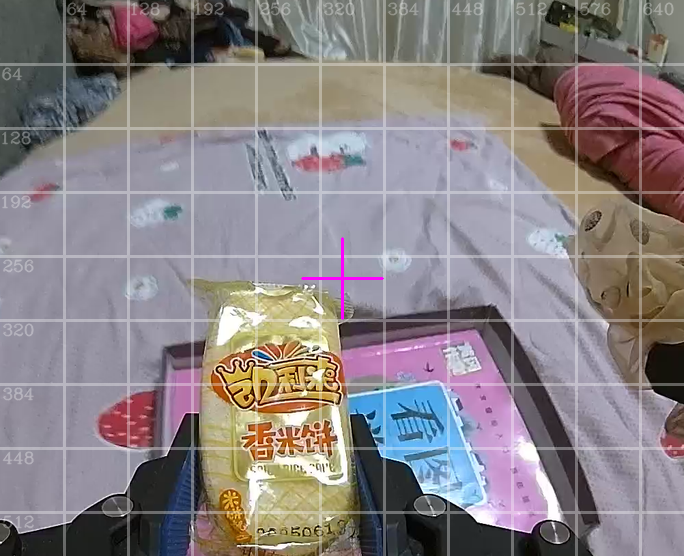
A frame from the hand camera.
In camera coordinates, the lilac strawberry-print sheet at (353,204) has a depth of 54.6 centimeters.
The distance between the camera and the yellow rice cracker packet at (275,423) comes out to 9.9 centimeters.
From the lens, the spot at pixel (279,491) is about 8.7 centimeters away.
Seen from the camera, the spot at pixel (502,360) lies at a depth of 36.7 centimeters.
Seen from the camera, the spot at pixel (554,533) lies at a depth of 6.6 centimeters.
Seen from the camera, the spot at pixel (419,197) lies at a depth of 56.8 centimeters.
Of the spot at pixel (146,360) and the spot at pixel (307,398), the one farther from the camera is the spot at pixel (146,360).
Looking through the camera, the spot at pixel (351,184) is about 59.1 centimeters away.
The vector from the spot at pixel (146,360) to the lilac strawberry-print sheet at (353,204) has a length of 32.6 centimeters.
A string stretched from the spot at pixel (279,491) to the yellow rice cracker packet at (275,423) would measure 1.8 centimeters.
